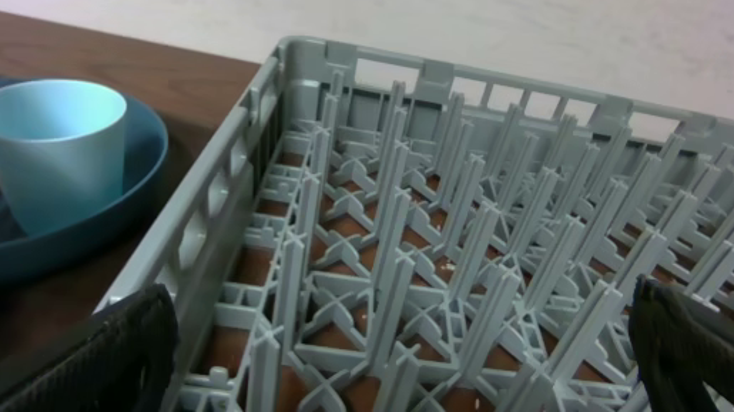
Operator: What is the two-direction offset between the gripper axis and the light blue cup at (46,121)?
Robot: To center the light blue cup at (46,121) on the tool axis, the gripper moves 8.9 inches left and 1.3 inches down.
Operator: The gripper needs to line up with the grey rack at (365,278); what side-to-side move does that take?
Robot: Roughly 0.7 inches left for the grey rack at (365,278).
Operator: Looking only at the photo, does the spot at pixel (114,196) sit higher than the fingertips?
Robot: Yes.
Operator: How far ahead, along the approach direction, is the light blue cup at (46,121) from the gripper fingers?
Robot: Roughly 8.1 inches ahead of the tips.
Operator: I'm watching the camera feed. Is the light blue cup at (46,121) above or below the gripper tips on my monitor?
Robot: In the photo, the light blue cup at (46,121) is above the gripper tips.
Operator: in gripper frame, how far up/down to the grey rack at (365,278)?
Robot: For the arm to point straight at the grey rack at (365,278), its up/down shift in gripper coordinates is 5.1 inches down.
